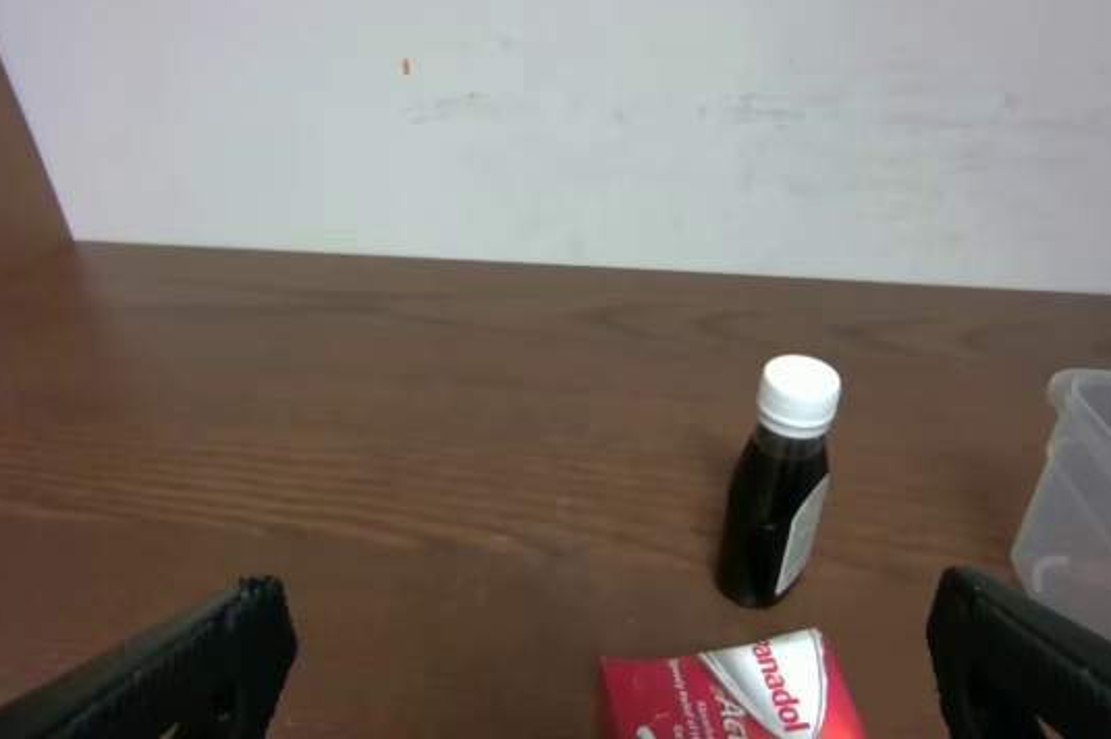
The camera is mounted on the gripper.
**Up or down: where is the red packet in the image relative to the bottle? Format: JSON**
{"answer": "down"}

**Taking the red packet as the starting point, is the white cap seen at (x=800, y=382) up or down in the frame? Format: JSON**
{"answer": "up"}

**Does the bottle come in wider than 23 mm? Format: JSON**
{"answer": true}

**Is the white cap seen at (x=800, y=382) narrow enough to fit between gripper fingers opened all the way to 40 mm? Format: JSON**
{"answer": true}

